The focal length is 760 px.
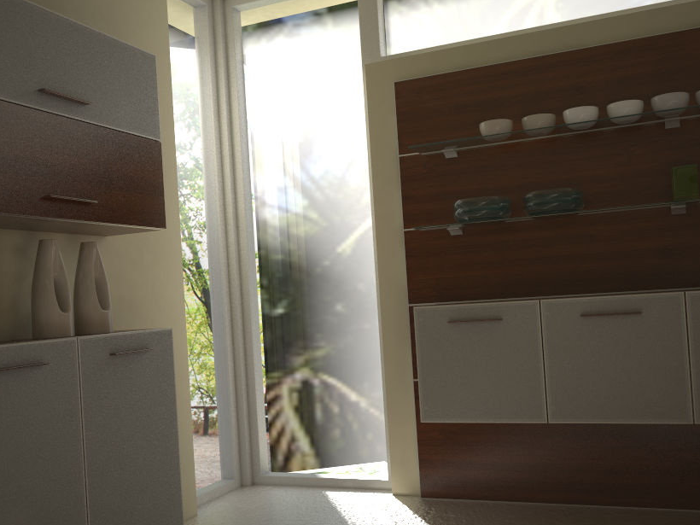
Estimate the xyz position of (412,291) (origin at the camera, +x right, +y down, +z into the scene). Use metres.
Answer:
(0.34, 0.16, 4.07)

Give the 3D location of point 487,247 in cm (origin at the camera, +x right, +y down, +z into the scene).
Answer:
(71, -8, 391)

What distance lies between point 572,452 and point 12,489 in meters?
2.54

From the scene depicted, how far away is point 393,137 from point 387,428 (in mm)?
1630

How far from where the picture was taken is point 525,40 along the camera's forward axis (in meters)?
3.90

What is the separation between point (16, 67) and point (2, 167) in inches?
14.7

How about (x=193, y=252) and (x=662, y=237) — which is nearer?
(x=662, y=237)

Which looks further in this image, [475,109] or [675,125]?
[475,109]

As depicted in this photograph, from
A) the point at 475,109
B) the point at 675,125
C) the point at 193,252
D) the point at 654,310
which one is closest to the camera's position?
the point at 654,310

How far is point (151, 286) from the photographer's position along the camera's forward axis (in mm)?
3810

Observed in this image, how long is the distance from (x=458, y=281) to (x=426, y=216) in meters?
0.39

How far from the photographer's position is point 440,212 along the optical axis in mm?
4018

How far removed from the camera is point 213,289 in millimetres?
4515

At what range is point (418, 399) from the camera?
4.05 m

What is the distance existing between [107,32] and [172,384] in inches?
67.5

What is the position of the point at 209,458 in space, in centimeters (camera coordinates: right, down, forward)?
(-81, 113, 433)

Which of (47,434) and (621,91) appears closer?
(47,434)

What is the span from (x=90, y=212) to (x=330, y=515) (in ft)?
6.37

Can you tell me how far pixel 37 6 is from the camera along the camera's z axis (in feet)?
9.24

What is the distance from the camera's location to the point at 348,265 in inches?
173

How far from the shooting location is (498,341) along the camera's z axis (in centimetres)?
353

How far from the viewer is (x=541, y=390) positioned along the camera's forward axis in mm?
3448

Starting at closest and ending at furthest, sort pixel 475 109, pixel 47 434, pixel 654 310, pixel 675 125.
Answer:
pixel 47 434 < pixel 654 310 < pixel 675 125 < pixel 475 109
